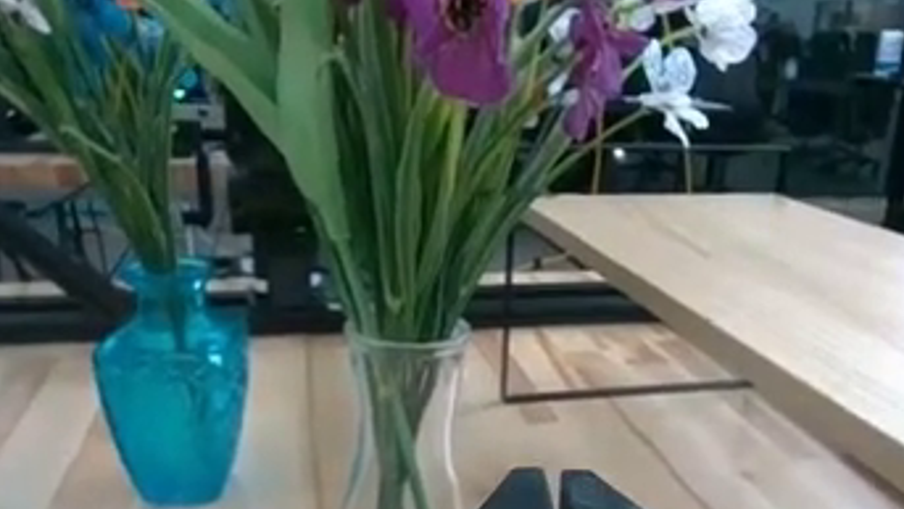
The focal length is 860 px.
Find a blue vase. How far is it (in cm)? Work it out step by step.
Position in the image: (169, 359)
Opposite edges: (169, 275), (169, 505)
Size in the image = 505 - 275 = 230 px
True size ≈ 12.4 cm
Depth = focal length × true size / size in the image = 860 × 12.4 / 230 = 46.4 cm
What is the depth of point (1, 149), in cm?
160.7
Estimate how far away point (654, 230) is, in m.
0.478
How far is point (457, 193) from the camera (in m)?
0.287
